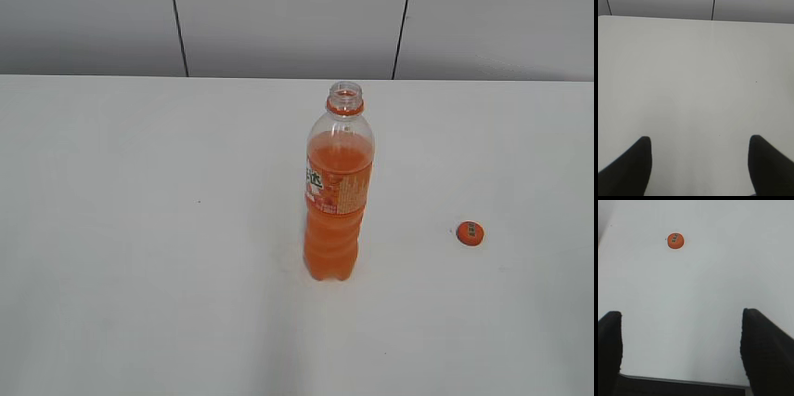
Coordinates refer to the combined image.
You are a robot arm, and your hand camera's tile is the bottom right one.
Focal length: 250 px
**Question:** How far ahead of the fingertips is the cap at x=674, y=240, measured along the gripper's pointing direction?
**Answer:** Approx. 13.1 in

